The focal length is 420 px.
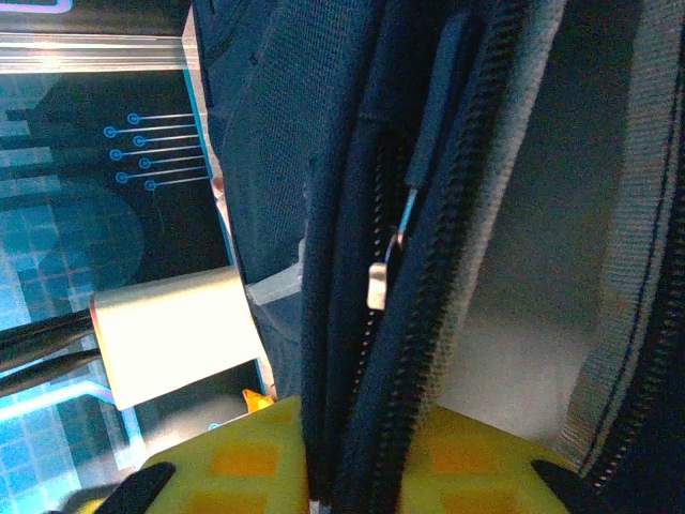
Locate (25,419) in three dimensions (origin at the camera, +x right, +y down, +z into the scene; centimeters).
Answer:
(-46.6, 23.1, 60.6)

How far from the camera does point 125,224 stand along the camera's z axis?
2.200 feet

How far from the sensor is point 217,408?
73.2 centimetres

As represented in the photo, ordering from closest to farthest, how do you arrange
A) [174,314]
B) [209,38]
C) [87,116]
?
1. [209,38]
2. [174,314]
3. [87,116]

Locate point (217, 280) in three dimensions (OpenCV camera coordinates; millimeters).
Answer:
(-159, 24, 529)

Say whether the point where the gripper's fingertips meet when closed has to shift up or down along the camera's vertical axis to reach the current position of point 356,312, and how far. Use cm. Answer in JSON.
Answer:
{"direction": "up", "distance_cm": 2.6}

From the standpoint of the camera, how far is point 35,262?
0.615 metres

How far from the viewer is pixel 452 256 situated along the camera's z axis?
0.063 meters

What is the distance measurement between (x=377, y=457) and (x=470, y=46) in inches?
2.47

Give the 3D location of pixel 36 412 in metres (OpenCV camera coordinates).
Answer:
(-0.454, 0.224, 0.612)

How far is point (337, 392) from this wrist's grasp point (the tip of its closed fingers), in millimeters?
26

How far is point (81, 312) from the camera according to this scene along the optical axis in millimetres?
487

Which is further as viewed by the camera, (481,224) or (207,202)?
(207,202)

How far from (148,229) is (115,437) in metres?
0.335

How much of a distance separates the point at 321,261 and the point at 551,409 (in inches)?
2.86

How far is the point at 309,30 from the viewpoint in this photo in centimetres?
12.5

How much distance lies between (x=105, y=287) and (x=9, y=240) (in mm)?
142

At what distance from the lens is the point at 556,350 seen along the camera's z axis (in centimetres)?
9.9

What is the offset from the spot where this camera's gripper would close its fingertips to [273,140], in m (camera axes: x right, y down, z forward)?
(-0.029, -0.081, 0.068)

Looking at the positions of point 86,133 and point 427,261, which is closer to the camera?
point 427,261

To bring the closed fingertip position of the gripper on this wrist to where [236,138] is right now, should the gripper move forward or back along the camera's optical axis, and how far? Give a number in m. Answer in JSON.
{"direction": "forward", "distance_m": 0.104}

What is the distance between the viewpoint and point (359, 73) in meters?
0.067

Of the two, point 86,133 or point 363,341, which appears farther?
point 86,133

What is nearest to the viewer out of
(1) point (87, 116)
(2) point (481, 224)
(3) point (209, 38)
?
(2) point (481, 224)

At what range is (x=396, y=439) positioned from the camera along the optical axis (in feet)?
0.207

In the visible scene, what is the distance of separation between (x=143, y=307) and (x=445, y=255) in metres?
0.480

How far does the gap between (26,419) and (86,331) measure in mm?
264
